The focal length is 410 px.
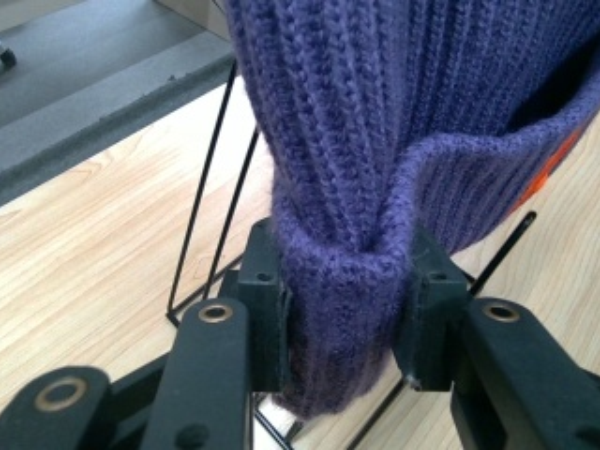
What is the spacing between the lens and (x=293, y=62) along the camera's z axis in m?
0.062

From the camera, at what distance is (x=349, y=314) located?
78 mm

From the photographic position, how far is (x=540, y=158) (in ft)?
0.327

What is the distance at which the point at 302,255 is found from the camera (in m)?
0.076

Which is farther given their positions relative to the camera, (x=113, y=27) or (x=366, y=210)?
(x=113, y=27)

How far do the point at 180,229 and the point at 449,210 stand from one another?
0.284m

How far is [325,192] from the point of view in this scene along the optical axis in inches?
2.87

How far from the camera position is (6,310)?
0.996 feet

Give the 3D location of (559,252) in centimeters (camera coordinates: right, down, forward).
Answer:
(22.3, 2.3, 35.1)

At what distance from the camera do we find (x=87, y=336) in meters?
0.294

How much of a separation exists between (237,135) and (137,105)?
1087 mm

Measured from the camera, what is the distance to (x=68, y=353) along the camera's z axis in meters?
0.286

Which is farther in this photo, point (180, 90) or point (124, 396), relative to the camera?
point (180, 90)

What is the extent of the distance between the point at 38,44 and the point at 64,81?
1.010 feet

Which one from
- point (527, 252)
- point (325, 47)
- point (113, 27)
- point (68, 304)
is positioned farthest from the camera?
point (113, 27)

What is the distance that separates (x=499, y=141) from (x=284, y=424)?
0.233 metres

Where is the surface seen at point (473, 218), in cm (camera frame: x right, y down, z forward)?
(5.2, -0.2, 12.4)
